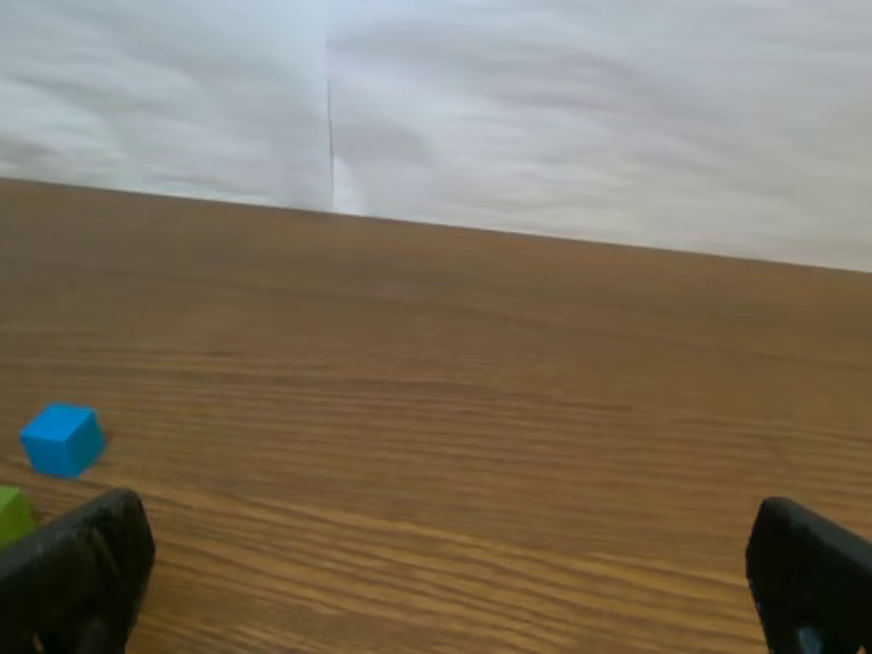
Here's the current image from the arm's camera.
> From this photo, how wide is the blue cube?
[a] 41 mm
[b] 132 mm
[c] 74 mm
[a] 41 mm
